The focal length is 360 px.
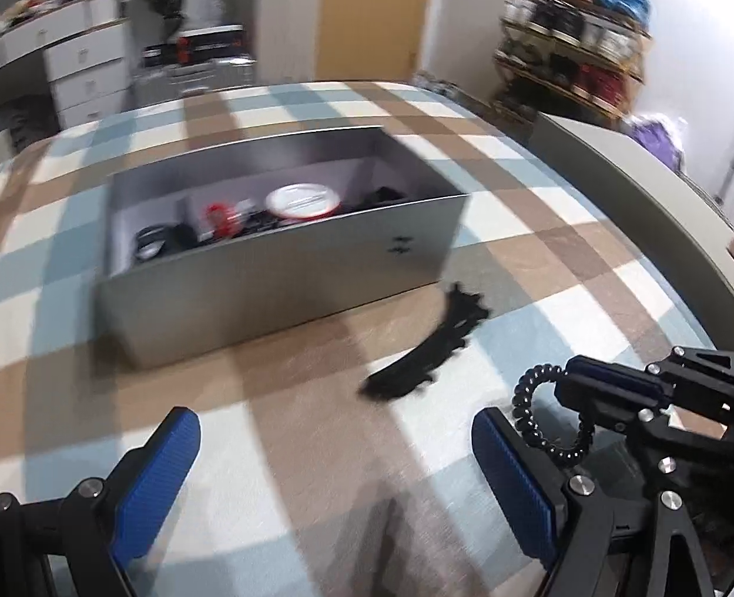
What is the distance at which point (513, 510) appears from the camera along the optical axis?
7.7 centimetres

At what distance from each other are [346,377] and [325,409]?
0.020 m

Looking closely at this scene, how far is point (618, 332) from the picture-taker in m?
0.222

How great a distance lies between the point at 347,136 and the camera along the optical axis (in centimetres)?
22.5

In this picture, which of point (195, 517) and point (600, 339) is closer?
point (195, 517)

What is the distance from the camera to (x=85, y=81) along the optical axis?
0.922 metres

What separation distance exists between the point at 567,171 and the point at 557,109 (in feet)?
3.979

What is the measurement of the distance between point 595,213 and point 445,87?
1.823 metres

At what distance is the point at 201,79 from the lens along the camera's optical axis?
1.023 meters

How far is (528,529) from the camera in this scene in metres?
0.068

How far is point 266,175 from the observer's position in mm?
215

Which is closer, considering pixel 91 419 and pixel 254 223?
pixel 91 419

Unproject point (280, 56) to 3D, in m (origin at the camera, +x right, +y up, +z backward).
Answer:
(-0.344, 1.040, -1.261)

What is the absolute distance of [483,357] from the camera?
190 millimetres

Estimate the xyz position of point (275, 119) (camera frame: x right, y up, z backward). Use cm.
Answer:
(-10.2, 21.0, -37.5)

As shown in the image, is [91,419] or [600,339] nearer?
[91,419]

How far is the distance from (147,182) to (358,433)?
179 mm

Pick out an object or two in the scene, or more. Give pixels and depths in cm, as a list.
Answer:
- checked cloth (277, 443): 14.2 cm
- grey open box (277, 273): 15.3 cm
- white round case (303, 200): 20.7 cm
- black toothed headband (429, 352): 17.5 cm
- cluttered shelf (569, 47): 102.2 cm
